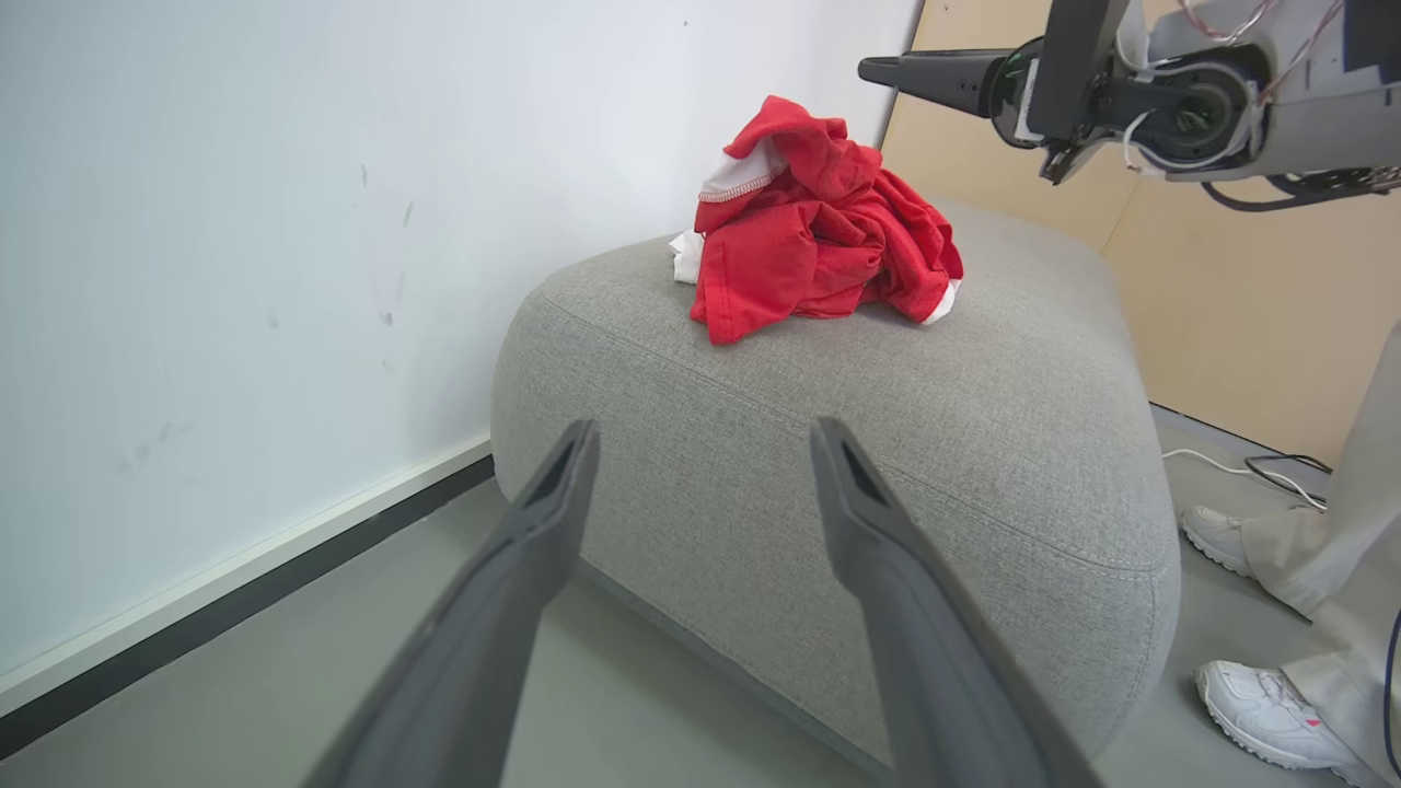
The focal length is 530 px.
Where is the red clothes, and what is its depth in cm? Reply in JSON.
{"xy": [815, 240], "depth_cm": 40.2}
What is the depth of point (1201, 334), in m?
1.208
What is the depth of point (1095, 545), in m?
0.310
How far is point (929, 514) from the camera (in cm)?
33.1
